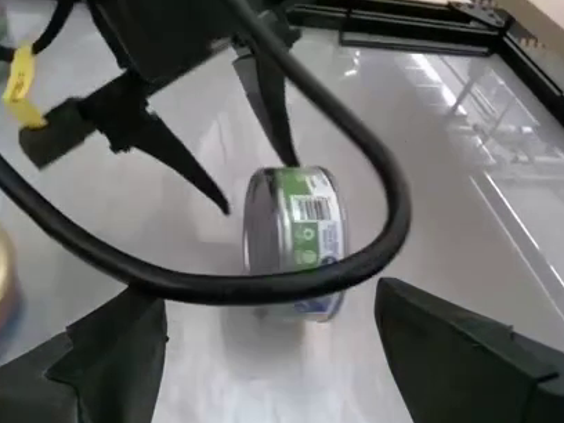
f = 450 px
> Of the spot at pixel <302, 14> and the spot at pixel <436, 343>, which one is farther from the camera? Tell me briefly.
The spot at pixel <302, 14>, I'd say.
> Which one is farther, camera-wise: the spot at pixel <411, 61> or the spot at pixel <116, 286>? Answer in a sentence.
The spot at pixel <411, 61> is the farther one.
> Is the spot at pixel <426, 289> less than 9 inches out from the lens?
No.
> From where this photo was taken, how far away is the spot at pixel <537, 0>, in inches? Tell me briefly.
About 11.1 inches from the camera.
